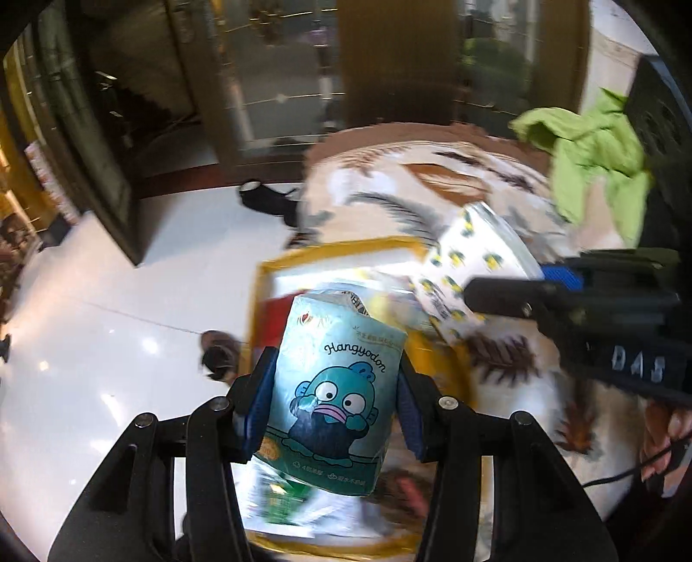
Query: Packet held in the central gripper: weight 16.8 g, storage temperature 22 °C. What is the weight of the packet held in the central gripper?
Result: 16.8 g
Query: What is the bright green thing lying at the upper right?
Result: It is a crumpled piece of green cloth.
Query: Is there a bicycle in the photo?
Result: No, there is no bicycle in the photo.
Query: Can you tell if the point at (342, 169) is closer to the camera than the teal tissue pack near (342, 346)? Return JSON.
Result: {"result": false}
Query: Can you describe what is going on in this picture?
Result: A black gripper holds a blue-green packet with a cartoon character above a yellow-rimmed box of assorted packets, next to a leaf-patterned covering, while a second black gripper on the right holds a white patterned pack.
